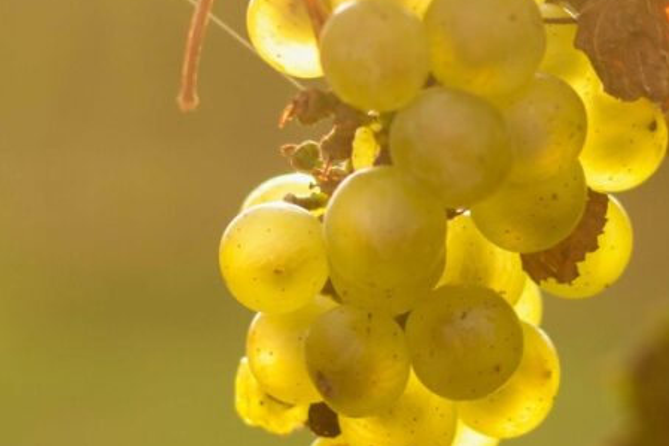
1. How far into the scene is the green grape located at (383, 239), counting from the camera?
The range from the camera to the green grape located at (383, 239) is 27.1 cm.
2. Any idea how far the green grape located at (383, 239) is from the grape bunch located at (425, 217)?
distance from the green grape located at (383, 239) to the grape bunch located at (425, 217) is roughly 0.6 cm
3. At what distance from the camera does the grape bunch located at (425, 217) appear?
Relative to the camera, the grape bunch located at (425, 217) sits at a depth of 27.2 cm.
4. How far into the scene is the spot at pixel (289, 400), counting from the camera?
Along the camera's viewing axis, the spot at pixel (289, 400) is 29.6 cm out.
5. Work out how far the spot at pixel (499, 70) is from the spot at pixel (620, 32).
The distance separating the spot at pixel (499, 70) and the spot at pixel (620, 32) is roughly 1.8 cm.
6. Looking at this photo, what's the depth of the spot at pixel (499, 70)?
In camera coordinates, the spot at pixel (499, 70) has a depth of 27.2 cm.
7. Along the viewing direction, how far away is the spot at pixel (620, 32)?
Along the camera's viewing axis, the spot at pixel (620, 32) is 28.1 cm out.
